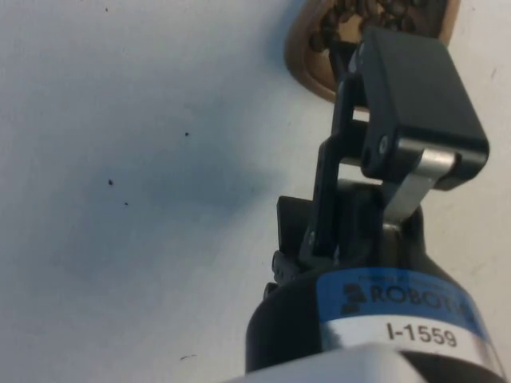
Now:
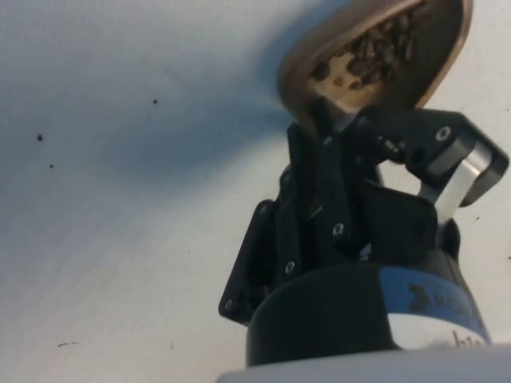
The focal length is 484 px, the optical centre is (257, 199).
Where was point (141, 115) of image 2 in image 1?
[179, 147]
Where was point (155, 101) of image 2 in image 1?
[186, 134]
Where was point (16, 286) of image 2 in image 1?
[131, 308]
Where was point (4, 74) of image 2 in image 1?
[69, 138]
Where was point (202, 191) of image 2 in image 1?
[253, 204]
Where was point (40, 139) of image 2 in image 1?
[110, 183]
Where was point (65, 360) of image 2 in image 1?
[190, 371]
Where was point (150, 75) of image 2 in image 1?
[174, 112]
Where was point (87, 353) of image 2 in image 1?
[207, 364]
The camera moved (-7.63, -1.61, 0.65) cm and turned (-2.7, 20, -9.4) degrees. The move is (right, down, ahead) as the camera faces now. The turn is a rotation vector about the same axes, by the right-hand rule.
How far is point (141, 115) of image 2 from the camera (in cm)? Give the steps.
Match in image 1: (179, 147)
Lens distortion: small
Corrected for the turn = (179, 147) rotated by (2.7, -20, 9.4) degrees = (0, 87)
Shift in x = 0 - 141 = -141 px
Pixels from centre = 0 - 257 = -257 px
Depth = (focal length * move right - pixels from centre * move ahead) / shift = (484 * (-7.63) - (-257) * 0.65) / (-141) = (-3692.92 - (-167.05)) / (-141) = -3525.87 / (-141) = 25.0 cm
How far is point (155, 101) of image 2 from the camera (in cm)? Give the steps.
Match in image 1: (186, 134)
Lens distortion: small
Corrected for the turn = (186, 134) rotated by (2.7, -20, 9.4) degrees = (11, 74)
Shift in x = 11 - 155 = -144 px
Pixels from centre = 11 - 257 = -246 px
Depth = (focal length * move right - pixels from centre * move ahead) / shift = (484 * (-7.63) - (-246) * 0.65) / (-144) = (-3692.92 - (-159.9)) / (-144) = -3533.02 / (-144) = 24.5 cm
